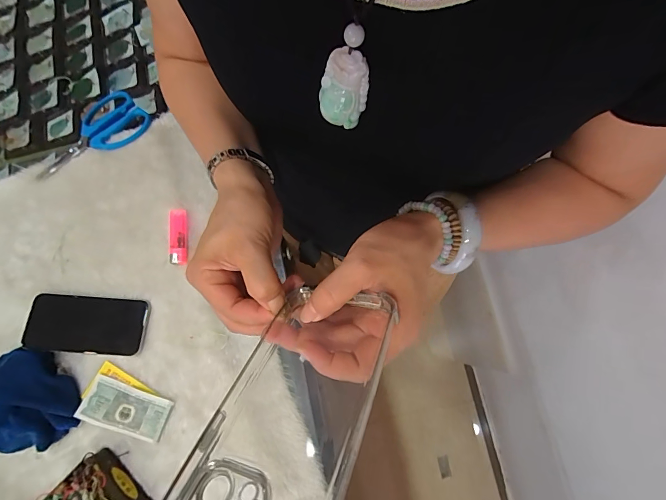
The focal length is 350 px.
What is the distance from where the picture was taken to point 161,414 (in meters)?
0.458

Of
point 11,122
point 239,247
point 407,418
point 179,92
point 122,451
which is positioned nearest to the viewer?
point 239,247

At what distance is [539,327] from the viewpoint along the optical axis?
0.802 meters

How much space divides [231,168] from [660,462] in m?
0.818

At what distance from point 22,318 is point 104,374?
0.479 feet

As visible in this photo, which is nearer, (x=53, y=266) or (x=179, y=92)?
(x=179, y=92)

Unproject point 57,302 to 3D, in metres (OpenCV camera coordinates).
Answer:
(-0.383, 0.073, 0.488)

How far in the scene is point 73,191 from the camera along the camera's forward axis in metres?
0.531

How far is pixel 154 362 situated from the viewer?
0.473 metres

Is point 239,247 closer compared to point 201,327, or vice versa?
point 239,247

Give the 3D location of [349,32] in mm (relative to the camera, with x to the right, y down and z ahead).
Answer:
(9, -117, 189)

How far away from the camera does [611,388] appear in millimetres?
661

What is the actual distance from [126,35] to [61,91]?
0.172 m

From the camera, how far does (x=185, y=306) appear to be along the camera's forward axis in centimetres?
49.0

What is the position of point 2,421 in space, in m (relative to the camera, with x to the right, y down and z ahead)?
(-0.393, 0.203, 0.418)

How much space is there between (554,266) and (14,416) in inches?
34.55

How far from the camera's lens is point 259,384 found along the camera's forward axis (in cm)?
46.9

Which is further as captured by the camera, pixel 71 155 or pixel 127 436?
pixel 71 155

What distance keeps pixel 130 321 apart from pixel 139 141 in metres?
0.278

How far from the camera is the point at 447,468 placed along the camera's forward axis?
123.0cm

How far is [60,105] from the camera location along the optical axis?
27.59 inches

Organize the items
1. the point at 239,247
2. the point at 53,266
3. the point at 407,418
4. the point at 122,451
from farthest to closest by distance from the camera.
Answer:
the point at 407,418 > the point at 53,266 > the point at 122,451 > the point at 239,247

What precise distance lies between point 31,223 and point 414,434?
124.2 cm
